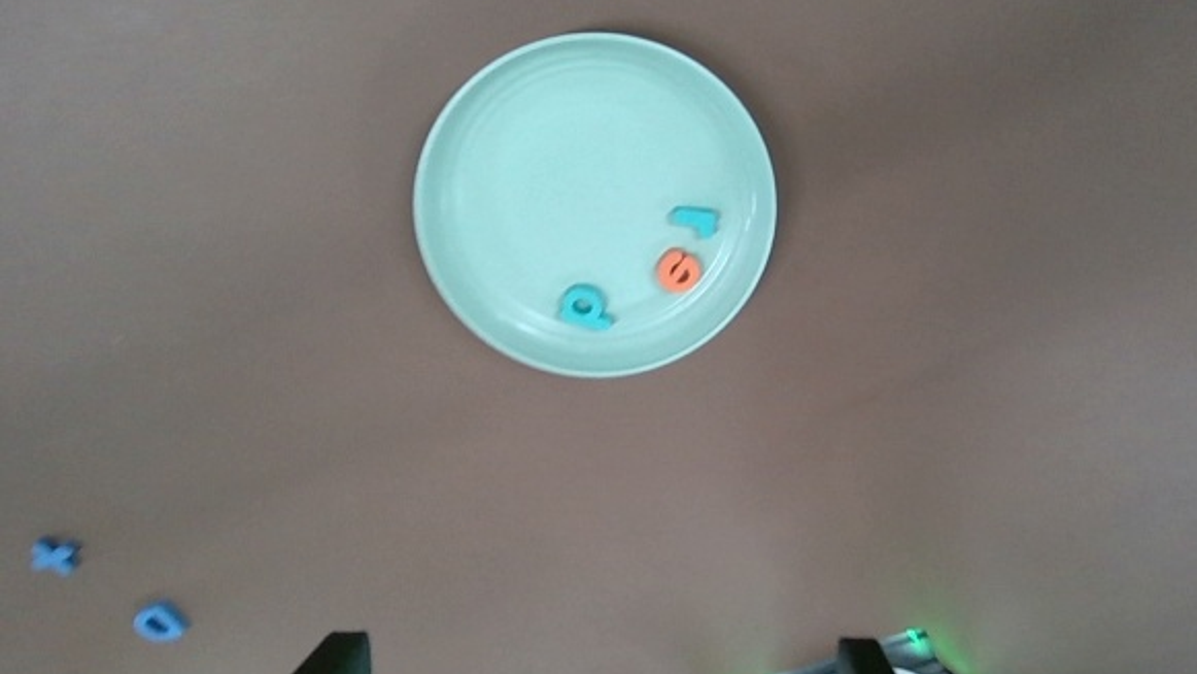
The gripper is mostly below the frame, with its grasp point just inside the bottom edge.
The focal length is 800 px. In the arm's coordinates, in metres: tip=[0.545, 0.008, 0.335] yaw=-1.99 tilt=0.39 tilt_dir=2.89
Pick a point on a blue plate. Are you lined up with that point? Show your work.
Blue plate: pixel (592, 155)
Where the gripper would land: (597, 195)
Gap right in the picture ≈ -0.001 m
Gap up in the picture ≈ 0.022 m
Picture right, in the arm's axes = (cos(yaw), sin(yaw)) = (cos(-1.99), sin(-1.99)) = (-0.407, -0.913)
Picture up, in the arm's axes = (-sin(yaw), cos(yaw)) = (0.913, -0.407)
Move = gap right · picture right + gap up · picture up = -0.001 · (-0.407, -0.913) + 0.022 · (0.913, -0.407) = (0.020, -0.008) m
New position = tip + move = (0.545, 0.008) + (0.020, -0.008) = (0.565, 0.000) m
Distance to move = √(0.020² + (-0.008)²) = 0.022 m
Lined up (within 0.02 m)? 0.022 ≥ 0.02, so no
